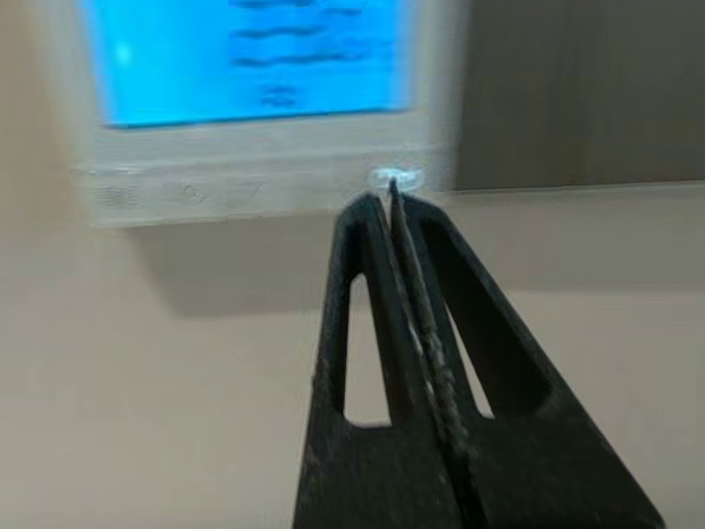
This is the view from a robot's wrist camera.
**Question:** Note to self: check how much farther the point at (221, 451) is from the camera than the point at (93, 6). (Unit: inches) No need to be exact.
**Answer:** roughly 4 inches

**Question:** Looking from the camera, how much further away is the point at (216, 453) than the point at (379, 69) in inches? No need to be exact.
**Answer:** roughly 4 inches

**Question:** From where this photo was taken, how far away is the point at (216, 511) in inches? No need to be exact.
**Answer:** roughly 10 inches

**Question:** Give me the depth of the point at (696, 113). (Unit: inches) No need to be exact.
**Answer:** roughly 6 inches

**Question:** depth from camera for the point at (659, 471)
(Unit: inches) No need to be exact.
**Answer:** roughly 10 inches

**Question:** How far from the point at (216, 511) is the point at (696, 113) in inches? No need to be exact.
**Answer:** roughly 8 inches

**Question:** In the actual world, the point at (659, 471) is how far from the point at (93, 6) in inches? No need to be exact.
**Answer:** roughly 10 inches

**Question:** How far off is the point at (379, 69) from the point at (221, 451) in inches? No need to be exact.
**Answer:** roughly 6 inches

